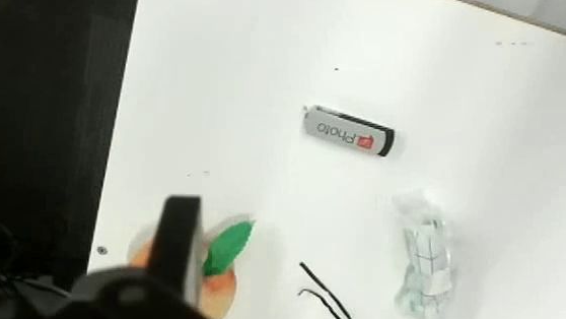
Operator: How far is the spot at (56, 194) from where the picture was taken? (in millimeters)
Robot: Maybe 1463 mm.
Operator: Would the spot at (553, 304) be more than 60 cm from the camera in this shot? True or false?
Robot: False
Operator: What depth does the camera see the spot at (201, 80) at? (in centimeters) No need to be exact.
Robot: 44 cm or so.
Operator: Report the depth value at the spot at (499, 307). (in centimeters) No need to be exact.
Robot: I'd say 48 cm.
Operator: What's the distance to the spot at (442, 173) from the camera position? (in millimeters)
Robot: It's 445 mm away.
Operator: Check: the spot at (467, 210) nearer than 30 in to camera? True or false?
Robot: True
